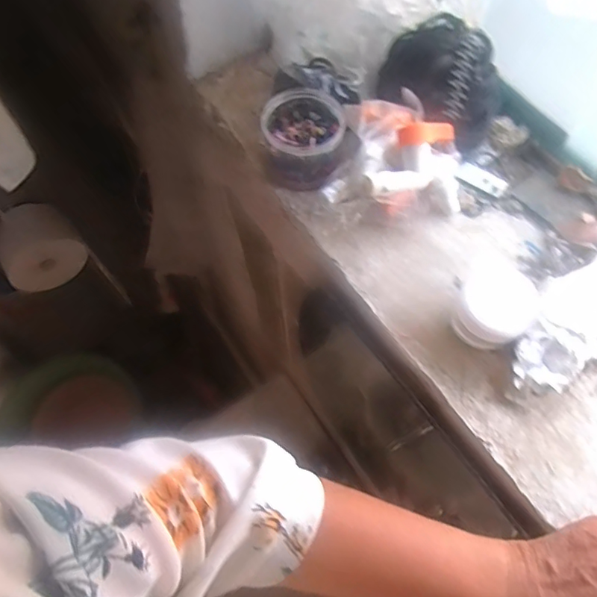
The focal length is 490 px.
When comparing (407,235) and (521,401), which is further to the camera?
(407,235)

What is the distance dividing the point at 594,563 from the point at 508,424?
0.404 feet

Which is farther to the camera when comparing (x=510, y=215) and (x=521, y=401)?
(x=510, y=215)

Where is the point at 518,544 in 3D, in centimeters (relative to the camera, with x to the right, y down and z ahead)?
(15.0, 16.8, 33.2)

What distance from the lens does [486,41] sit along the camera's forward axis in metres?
0.51

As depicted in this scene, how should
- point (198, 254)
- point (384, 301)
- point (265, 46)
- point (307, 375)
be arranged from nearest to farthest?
point (384, 301) → point (265, 46) → point (198, 254) → point (307, 375)

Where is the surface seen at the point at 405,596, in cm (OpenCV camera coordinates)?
(6.9, 19.1, 31.2)

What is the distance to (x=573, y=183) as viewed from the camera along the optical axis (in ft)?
1.62

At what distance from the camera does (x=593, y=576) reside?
29.5 cm

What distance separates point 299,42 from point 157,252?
46.1 cm

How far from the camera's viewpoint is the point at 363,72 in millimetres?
515

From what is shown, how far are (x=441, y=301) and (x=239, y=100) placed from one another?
336 mm

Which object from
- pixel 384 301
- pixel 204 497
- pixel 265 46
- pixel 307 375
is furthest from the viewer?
pixel 307 375

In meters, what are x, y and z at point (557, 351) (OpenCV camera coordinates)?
(0.216, 0.044, 0.406)

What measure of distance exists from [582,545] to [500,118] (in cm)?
41.4

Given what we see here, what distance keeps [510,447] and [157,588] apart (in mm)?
289

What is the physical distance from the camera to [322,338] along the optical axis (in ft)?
3.93

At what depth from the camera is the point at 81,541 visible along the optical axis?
20.8cm

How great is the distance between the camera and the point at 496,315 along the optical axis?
0.41 metres

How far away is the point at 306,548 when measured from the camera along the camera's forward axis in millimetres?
302

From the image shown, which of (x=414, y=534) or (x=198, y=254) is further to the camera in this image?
(x=198, y=254)

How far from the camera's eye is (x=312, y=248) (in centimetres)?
50.7

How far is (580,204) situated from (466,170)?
4.64 inches
